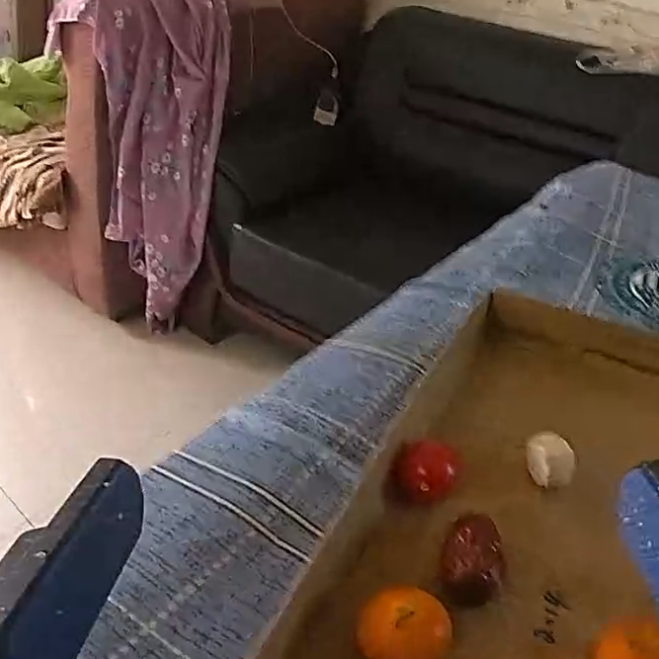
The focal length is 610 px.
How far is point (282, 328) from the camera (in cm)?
140.8
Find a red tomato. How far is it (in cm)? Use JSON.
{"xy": [427, 467], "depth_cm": 27.1}
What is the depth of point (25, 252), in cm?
175.5
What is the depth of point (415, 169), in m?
1.611
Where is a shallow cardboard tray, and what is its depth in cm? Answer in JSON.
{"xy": [630, 396], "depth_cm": 36.6}
